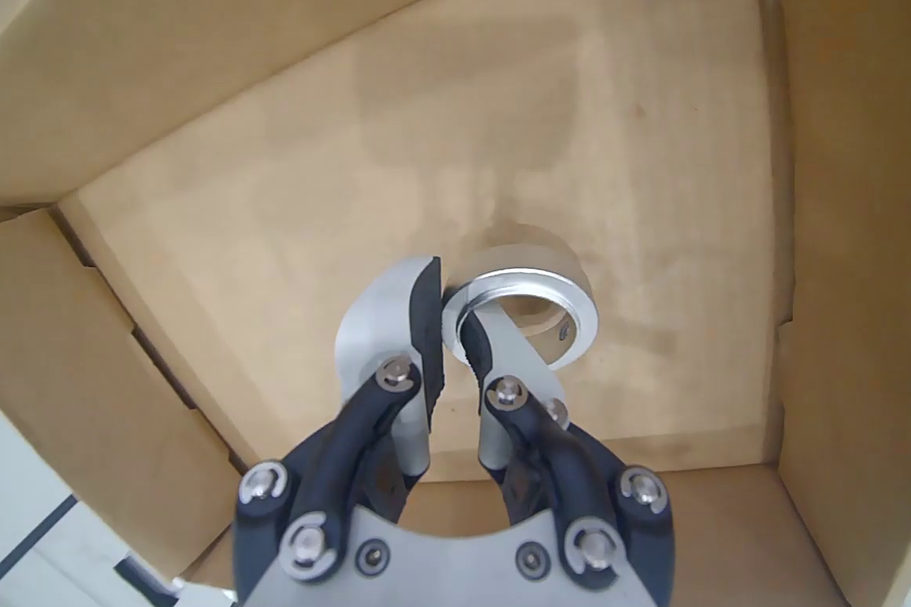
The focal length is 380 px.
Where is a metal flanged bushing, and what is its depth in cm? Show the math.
Position in the image: (544, 288)
Opposite edges: (444, 300), (596, 310)
Size in pixels = √((596 - 444)² + (310 - 300)²) = 152 px
Physical size ≈ 4.8 cm
Distance from the camera = focal length · physical size / size in pixels = 380 · 4.8 / 152 = 12.0 cm
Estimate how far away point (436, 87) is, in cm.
11.7
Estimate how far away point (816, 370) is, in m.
0.11
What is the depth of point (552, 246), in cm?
13.2
